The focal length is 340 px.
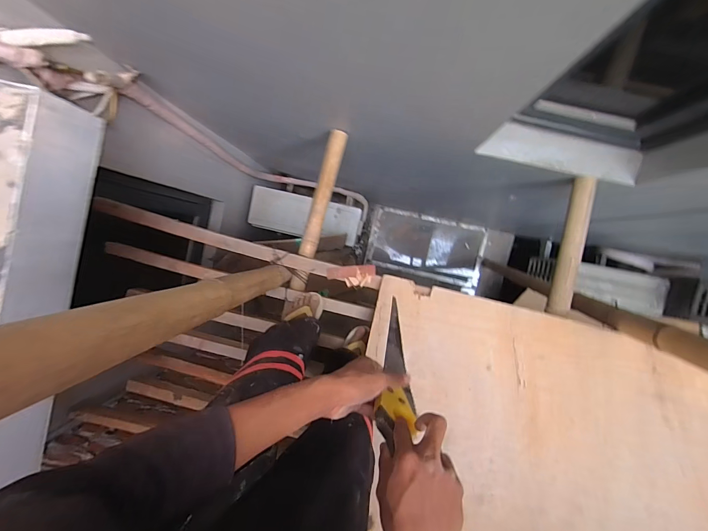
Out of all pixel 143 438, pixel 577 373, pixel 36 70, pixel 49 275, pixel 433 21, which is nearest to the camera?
pixel 143 438

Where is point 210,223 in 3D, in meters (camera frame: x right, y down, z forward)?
(-0.840, -0.244, 2.016)

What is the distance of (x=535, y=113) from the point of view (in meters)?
1.021

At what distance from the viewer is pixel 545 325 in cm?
100.6

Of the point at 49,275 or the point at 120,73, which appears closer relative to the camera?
the point at 49,275

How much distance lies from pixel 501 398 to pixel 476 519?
0.288 m

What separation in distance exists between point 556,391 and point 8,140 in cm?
127.3

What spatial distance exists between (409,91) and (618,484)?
2.571 meters

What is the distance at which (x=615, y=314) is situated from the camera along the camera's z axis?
1.052m

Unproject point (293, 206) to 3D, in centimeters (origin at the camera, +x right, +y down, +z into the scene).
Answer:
(-39.6, -38.7, 226.9)

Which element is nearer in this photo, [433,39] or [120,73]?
[120,73]

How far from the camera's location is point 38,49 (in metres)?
0.759

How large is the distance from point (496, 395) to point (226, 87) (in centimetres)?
131.3

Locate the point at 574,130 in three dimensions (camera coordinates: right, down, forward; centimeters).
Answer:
(66.8, -40.7, 104.2)

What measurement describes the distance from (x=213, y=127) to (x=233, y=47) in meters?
0.310

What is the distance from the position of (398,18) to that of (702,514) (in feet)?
9.099

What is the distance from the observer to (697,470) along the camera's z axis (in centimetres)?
87.7

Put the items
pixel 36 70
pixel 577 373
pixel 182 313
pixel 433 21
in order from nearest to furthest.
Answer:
pixel 182 313, pixel 36 70, pixel 577 373, pixel 433 21

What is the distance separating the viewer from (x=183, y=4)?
1.002 m

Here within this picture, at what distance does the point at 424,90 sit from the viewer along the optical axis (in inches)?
101.21

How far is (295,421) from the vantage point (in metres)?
0.371

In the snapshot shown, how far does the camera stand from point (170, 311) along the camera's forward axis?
44.3 centimetres
